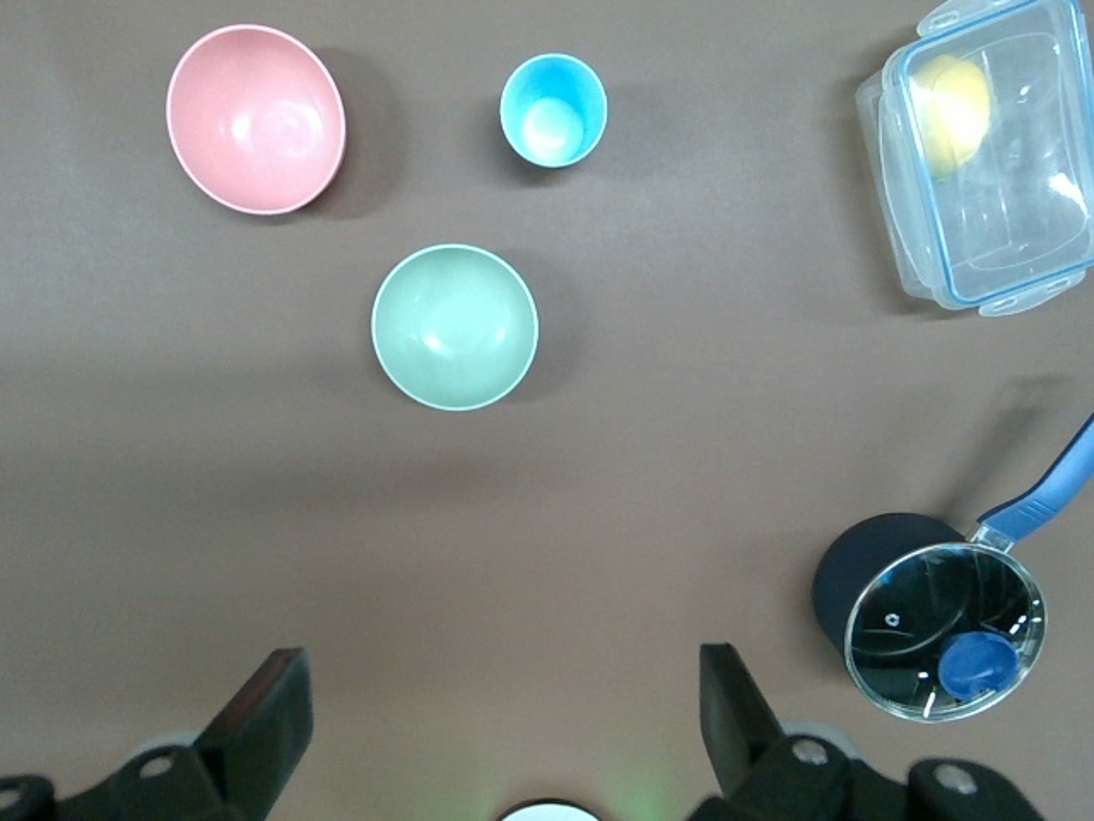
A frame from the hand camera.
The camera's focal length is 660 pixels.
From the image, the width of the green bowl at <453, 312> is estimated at 13.8 cm.
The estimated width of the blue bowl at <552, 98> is 8.2 cm.
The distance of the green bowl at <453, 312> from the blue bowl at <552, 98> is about 19.5 cm.
